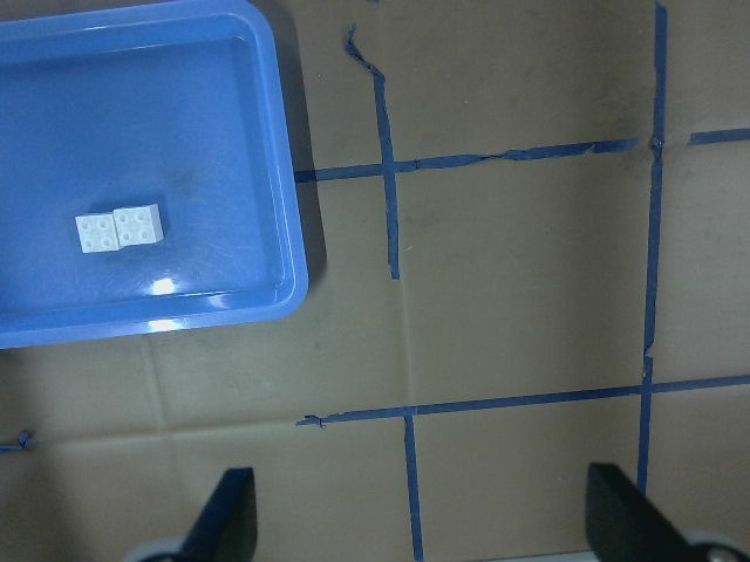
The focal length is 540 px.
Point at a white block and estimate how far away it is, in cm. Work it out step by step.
Pixel: (138, 223)
Edges: (116, 228), (159, 222)
Apparent span = √((159 - 116)² + (228 - 222)²) = 43 px
Actual span ≈ 3.6 cm
Distance = focal length × actual span / apparent span = 540 × 3.6 / 43 = 45.2 cm
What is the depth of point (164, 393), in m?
0.528
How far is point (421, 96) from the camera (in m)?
0.462
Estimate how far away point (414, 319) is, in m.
0.514
